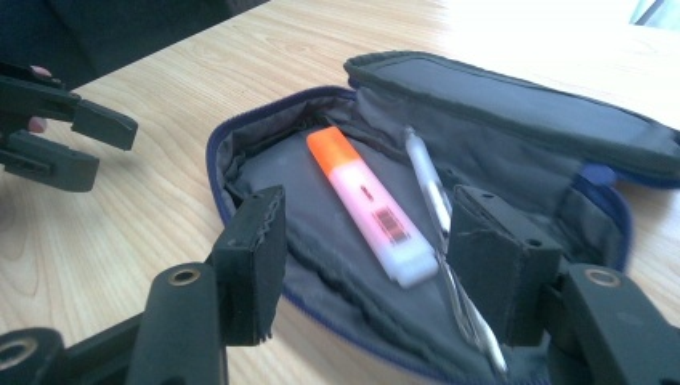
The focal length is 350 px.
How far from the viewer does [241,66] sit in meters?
0.37

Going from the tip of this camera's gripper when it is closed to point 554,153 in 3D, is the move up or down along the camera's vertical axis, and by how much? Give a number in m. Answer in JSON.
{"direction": "up", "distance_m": 0.026}

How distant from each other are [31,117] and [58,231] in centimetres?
8.0

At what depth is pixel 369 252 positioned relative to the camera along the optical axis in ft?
0.61

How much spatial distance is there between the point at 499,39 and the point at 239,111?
0.26 meters

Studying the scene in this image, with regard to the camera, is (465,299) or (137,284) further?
(137,284)

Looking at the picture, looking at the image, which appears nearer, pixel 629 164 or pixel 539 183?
pixel 629 164

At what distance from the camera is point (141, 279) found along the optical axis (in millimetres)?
202

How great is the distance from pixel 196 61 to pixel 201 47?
3.9 centimetres

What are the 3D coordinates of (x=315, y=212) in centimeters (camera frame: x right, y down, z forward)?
(-1.4, 1.2, 20.7)

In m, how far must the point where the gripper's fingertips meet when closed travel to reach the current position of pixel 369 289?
0.07

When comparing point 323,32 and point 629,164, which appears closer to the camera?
point 629,164

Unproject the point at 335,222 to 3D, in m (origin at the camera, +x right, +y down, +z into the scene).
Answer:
(-0.002, 0.017, 0.202)

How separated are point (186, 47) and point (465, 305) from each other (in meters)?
0.43

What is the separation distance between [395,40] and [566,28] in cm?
16.7

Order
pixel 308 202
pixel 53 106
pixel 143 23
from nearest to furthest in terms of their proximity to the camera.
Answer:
1. pixel 308 202
2. pixel 53 106
3. pixel 143 23

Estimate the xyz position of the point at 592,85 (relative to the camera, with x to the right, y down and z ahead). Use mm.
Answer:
(199, -84, 272)

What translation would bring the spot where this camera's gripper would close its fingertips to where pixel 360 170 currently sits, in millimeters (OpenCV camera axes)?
(4, -19, 96)

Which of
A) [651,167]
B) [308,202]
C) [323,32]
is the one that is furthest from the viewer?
[323,32]

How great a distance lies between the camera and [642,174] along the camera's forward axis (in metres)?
0.15

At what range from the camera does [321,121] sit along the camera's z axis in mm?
265

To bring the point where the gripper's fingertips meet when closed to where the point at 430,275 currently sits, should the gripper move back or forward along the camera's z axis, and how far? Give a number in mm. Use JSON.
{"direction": "forward", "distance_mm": 59}

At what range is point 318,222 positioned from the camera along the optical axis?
20.1 centimetres

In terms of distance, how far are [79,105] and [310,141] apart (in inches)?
6.44

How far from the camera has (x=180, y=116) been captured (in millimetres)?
319

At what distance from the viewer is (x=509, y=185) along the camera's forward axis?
194 mm

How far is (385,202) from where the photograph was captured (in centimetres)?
19.0
